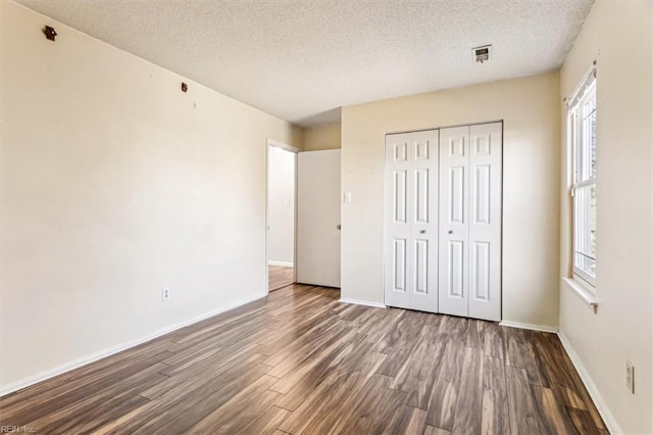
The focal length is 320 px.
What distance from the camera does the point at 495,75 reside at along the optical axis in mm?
3102

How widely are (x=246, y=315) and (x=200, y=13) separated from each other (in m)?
2.78

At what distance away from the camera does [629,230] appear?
5.05 feet

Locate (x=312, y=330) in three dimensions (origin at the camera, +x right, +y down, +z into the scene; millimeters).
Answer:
(-132, 1076, 3086)

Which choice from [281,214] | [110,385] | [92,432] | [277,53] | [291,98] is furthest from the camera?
[281,214]

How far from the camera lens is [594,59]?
2045 millimetres

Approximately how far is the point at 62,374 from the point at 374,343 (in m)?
2.31

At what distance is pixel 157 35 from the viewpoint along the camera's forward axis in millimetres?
2408

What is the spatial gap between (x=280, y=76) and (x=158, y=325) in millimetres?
2586

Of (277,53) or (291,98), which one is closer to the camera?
(277,53)

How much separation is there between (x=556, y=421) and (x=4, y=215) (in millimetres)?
3431

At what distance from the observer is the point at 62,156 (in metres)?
2.28

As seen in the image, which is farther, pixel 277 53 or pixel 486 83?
pixel 486 83

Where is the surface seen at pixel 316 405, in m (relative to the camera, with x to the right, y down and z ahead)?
(-0.06, 1.10, 1.89)

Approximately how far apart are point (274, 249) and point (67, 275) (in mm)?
4610

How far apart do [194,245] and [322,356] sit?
68.3 inches

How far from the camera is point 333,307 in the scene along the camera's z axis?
12.5 feet

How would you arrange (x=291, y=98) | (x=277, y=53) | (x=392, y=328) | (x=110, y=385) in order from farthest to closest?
(x=291, y=98)
(x=392, y=328)
(x=277, y=53)
(x=110, y=385)

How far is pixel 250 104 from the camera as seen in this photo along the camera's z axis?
3984 mm

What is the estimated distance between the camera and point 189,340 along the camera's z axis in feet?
9.35

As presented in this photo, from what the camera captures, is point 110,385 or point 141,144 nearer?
point 110,385

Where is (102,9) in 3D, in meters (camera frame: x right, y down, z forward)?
(-1.47, -1.36, 2.12)

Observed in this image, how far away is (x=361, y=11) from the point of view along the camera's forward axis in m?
2.11
